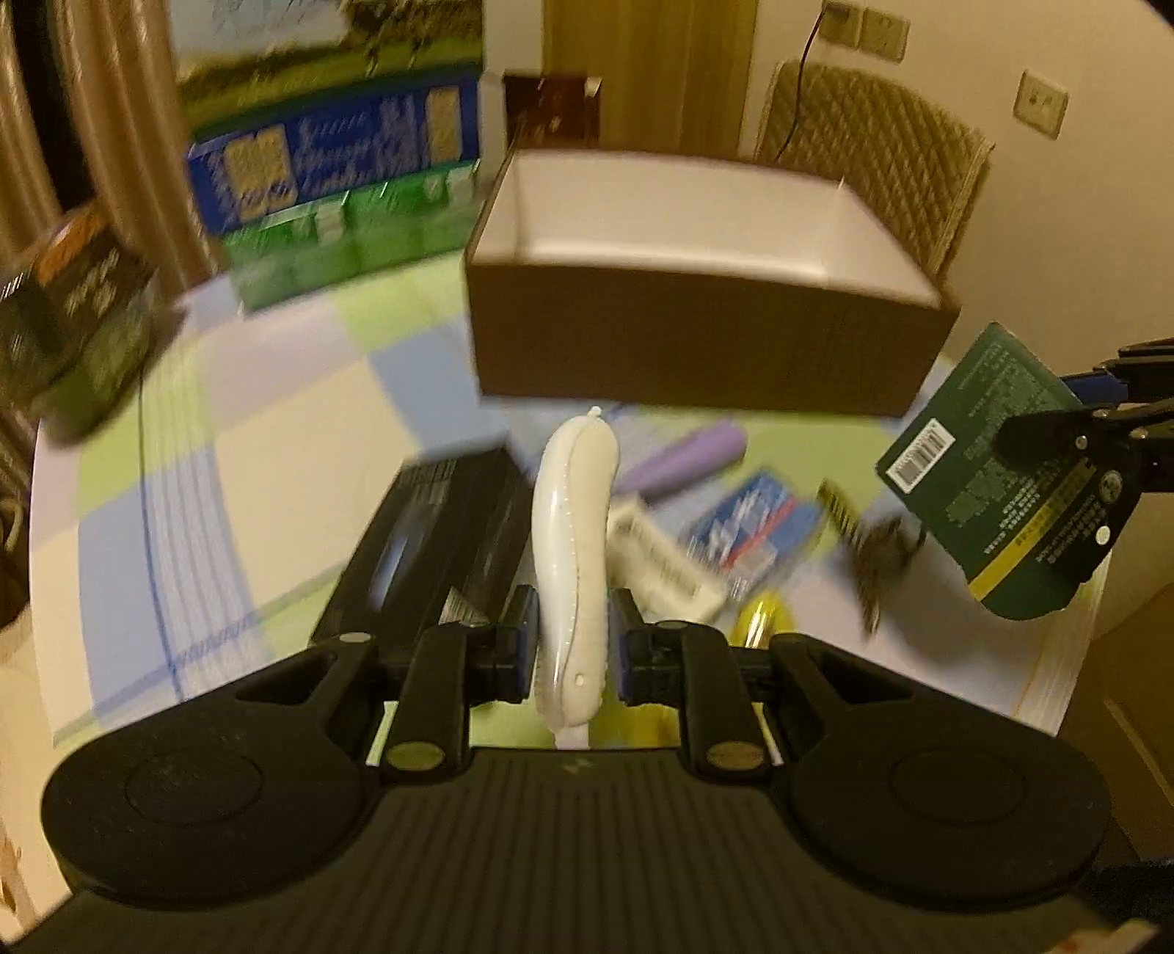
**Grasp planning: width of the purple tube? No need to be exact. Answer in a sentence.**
I'd put it at 28 mm.

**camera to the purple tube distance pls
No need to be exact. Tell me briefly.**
Estimated at 337 mm.

